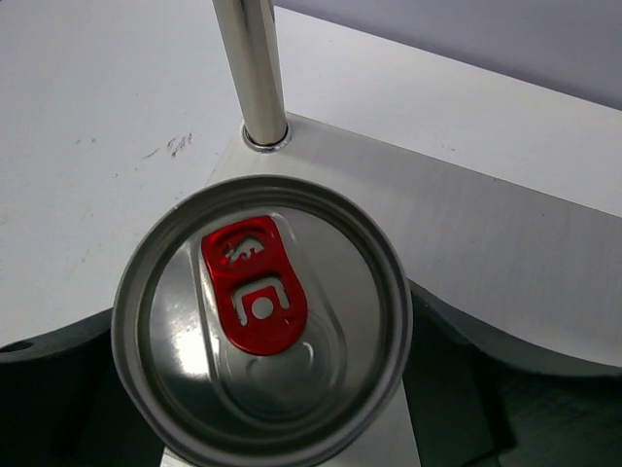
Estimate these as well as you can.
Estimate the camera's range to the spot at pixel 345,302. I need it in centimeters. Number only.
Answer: 7.5
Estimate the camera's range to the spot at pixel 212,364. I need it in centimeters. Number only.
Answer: 7.0
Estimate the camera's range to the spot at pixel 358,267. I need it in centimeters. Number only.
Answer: 7.8
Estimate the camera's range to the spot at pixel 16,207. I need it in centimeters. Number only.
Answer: 29.1
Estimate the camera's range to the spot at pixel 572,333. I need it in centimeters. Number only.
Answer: 19.1
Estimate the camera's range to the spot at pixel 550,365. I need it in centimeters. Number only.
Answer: 6.4
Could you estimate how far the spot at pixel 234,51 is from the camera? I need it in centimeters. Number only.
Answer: 16.9
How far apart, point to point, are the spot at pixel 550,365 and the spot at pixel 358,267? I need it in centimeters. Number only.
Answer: 3.7
